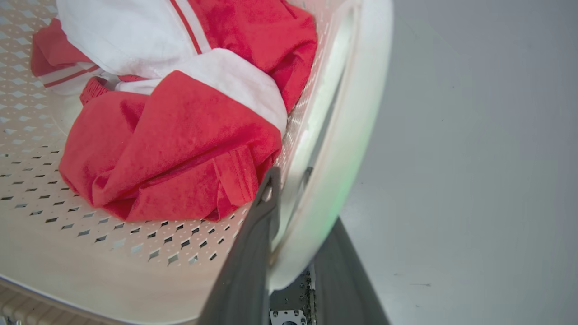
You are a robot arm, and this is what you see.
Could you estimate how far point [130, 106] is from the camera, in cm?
17.4 cm
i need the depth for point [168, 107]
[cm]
16.1 cm
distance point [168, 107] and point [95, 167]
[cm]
7.9 cm
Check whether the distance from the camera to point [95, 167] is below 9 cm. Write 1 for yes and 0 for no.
0
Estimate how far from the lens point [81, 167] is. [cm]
16.9 cm
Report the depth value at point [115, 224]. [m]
0.173 m
